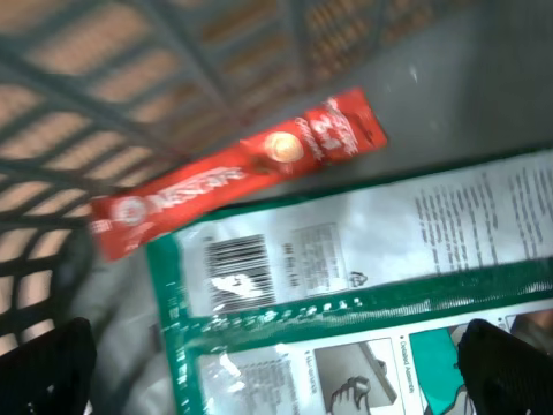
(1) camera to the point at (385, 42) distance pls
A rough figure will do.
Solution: 18 centimeters
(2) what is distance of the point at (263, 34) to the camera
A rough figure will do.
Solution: 13 centimeters
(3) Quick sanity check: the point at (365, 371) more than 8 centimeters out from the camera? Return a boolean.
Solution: true
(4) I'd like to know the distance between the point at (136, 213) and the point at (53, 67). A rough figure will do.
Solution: 10 centimeters
